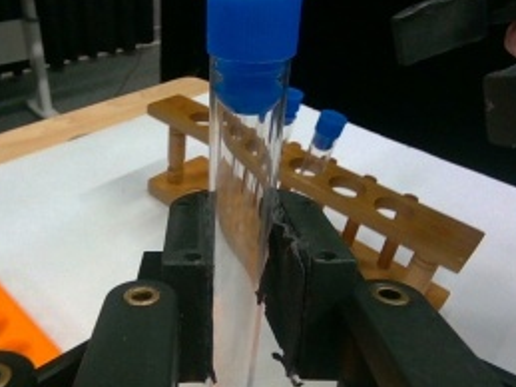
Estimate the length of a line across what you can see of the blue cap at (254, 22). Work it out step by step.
Physical size ≈ 1.3 cm
Edges: (208, 22), (297, 22)
Apparent size = 297 - 208 = 89 px
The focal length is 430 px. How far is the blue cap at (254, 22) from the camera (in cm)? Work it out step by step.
Distance from the camera = focal length * physical size / apparent size = 430 * 1.3 / 89 = 6.3 cm
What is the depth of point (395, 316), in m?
0.065
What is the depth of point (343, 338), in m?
0.076
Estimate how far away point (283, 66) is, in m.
0.063
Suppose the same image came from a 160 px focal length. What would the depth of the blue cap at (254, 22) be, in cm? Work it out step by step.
Distance from the camera = focal length * physical size / apparent size = 160 * 1.3 / 89 = 2.3 cm
